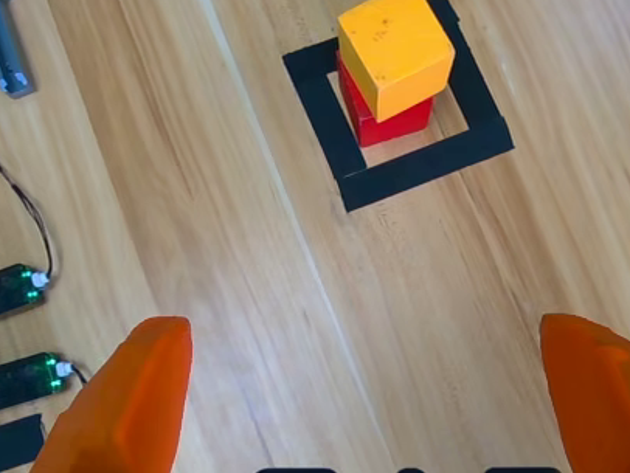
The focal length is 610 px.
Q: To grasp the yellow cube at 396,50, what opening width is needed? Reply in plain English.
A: I'd put it at 1.8 inches.
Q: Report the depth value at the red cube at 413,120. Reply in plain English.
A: About 13.0 inches.
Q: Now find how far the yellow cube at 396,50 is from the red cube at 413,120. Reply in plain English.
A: roughly 2.4 inches
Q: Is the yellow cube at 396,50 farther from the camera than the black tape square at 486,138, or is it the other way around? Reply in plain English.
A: That's the black tape square.
